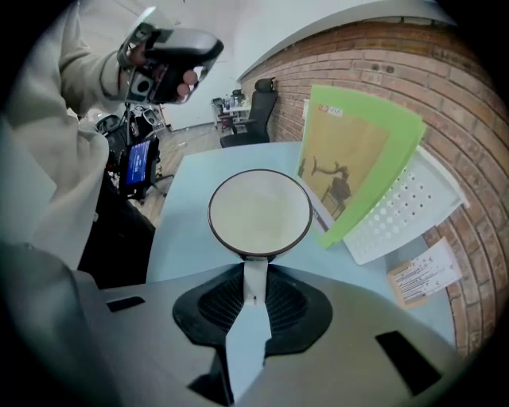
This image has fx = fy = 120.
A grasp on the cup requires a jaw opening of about 8.3 cm.
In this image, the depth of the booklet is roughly 11.1 cm.
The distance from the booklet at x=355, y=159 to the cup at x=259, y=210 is 12.7 cm.
